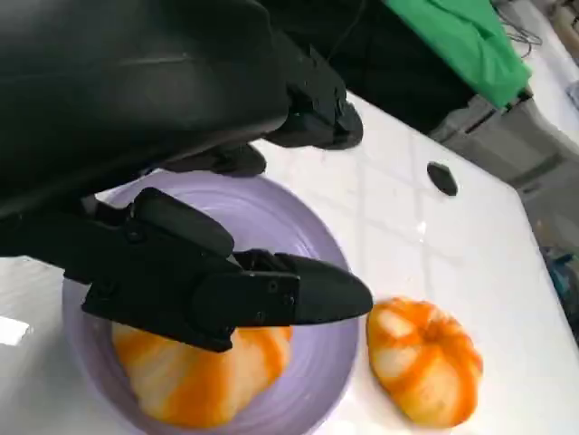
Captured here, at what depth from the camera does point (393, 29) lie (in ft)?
1.925

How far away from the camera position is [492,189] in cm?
56.1

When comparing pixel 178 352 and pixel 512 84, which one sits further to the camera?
pixel 512 84

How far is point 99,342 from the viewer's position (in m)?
0.192

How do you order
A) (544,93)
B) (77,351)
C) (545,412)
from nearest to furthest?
(77,351)
(545,412)
(544,93)

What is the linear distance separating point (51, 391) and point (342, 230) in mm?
252

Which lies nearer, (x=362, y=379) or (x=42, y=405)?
(x=42, y=405)

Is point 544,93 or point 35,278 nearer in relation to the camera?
point 35,278

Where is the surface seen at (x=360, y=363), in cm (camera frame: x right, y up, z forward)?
(5.2, -11.4, 28.0)

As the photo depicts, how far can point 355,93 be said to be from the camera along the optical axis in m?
0.671

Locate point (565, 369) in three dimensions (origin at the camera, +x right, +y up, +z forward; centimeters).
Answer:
(32.1, -17.8, 41.7)

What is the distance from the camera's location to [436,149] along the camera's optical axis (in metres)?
0.535

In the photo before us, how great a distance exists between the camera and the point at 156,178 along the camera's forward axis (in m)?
0.248

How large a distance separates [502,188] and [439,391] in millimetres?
446

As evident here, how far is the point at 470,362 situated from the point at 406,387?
2.28 inches

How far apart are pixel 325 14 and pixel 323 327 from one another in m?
0.521

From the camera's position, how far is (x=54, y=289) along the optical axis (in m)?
0.204

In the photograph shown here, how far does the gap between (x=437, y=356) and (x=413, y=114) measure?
1.792 feet

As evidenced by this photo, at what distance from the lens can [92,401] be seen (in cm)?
18.7

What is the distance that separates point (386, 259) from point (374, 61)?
1.382 feet

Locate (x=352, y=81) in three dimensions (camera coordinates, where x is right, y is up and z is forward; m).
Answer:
(0.107, 0.254, 0.655)

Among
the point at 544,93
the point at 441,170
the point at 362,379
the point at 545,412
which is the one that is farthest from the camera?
the point at 544,93

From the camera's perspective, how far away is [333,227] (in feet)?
1.128
